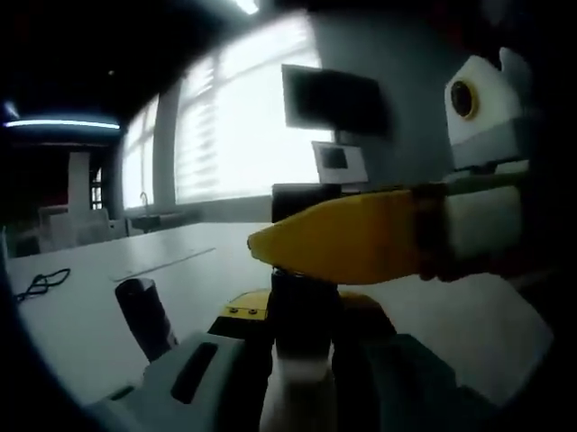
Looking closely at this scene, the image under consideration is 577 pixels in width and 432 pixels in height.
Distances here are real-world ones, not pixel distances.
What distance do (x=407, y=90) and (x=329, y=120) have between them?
0.636 metres

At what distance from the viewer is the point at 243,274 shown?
0.317 meters

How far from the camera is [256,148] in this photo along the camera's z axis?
1419 mm

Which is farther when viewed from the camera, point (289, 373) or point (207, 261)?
point (207, 261)

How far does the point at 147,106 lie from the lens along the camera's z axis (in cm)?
220.8

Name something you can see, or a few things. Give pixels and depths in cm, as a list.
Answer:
- dark screen (335, 99): 87.1 cm

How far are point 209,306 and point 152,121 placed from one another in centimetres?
321.4

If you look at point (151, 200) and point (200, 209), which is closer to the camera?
point (200, 209)

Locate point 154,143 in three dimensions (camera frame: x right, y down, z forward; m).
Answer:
(-2.017, -0.962, 2.089)

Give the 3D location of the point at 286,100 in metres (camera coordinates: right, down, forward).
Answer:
(-0.039, -0.521, 0.800)

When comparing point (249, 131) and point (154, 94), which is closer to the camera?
point (249, 131)

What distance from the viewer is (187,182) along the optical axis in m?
1.808

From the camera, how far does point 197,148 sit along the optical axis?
1700mm

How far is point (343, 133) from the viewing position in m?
1.105

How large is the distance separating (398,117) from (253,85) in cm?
120.2

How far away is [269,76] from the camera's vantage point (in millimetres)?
1314

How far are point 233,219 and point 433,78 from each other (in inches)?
75.07

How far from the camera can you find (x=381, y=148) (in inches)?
40.57
